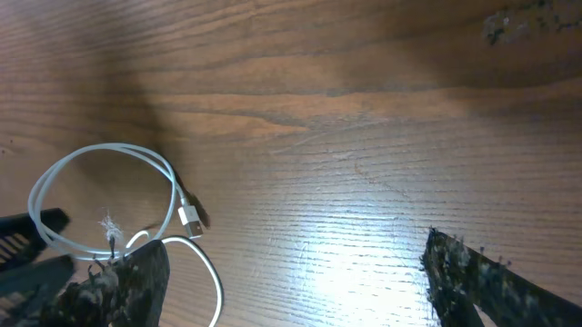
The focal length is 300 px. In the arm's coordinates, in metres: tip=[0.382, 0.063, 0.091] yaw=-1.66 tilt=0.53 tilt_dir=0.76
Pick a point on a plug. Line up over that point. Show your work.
Plug: pixel (186, 212)
Spot straight below the gripper: (352, 204)
Offset right in the picture ≈ -0.132 m
Offset up in the picture ≈ -0.019 m
Picture right, in the arm's axes = (cos(yaw), sin(yaw)) = (cos(-1.66), sin(-1.66)) = (-0.089, -0.996)
Picture up, in the arm's axes = (-sin(yaw), cos(yaw)) = (0.996, -0.089)
Move = offset right * picture right + offset up * picture up = -0.132 * (-0.089, -0.996) + (-0.019) * (0.996, -0.089) = (-0.007, 0.133) m
Target = tip + move = (0.382, 0.063) + (-0.007, 0.133) = (0.375, 0.196) m
Length of the move = sqrt((-0.007)^2 + 0.133^2) = 0.133 m
Already lined up (within 0.02 m)? 0.133 >= 0.02, so no
